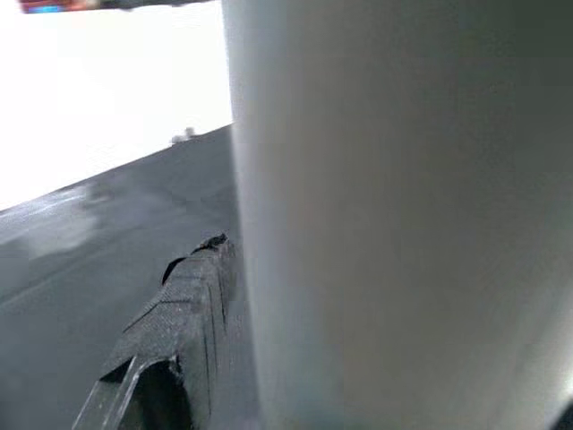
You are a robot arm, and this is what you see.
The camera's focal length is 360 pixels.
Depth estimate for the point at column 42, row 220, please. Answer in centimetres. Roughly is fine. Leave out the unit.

37

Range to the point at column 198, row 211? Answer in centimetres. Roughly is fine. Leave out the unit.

38

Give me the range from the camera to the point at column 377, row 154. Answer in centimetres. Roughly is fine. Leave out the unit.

4

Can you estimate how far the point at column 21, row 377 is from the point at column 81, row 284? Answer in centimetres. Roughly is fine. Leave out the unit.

8

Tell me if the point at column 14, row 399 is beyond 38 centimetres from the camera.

No

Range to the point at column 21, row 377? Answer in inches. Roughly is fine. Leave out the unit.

8

